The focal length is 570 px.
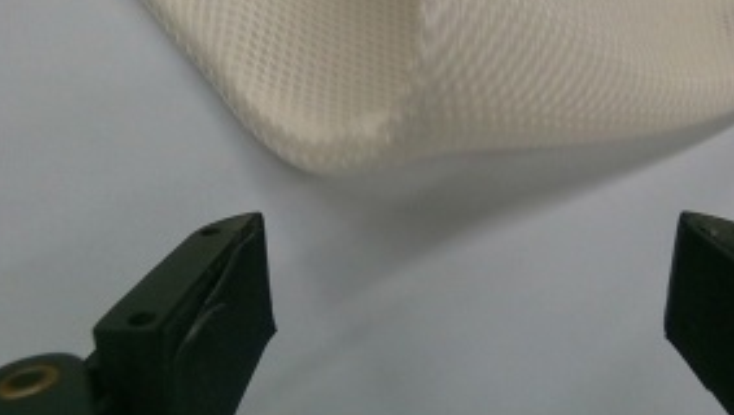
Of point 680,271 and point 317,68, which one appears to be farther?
point 317,68

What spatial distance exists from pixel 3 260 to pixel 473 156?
142 millimetres

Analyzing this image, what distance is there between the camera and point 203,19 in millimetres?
191

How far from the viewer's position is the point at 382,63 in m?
0.188

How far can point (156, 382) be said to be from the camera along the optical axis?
0.069 meters

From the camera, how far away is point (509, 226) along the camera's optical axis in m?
0.182

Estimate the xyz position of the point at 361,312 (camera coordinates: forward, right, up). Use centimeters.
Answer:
(16.4, -0.1, -3.0)

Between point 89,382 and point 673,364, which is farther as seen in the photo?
point 673,364

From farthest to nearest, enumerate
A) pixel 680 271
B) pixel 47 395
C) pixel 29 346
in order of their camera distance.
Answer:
pixel 29 346, pixel 680 271, pixel 47 395

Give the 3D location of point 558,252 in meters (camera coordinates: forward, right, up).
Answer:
(0.180, 0.063, -0.015)

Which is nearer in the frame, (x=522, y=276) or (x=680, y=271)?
(x=680, y=271)

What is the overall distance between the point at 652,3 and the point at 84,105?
8.38 inches

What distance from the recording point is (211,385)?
0.079 meters

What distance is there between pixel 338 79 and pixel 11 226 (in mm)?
103

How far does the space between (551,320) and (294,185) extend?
3.55 inches

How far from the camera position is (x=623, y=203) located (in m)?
0.191

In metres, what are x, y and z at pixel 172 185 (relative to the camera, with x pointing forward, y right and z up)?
(0.174, -0.058, 0.007)

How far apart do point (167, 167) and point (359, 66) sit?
0.225 feet

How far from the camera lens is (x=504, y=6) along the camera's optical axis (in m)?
0.140

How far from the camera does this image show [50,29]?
194 millimetres

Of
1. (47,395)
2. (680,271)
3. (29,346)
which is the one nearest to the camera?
(47,395)

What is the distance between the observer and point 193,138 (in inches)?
7.17

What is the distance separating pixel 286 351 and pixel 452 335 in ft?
0.157
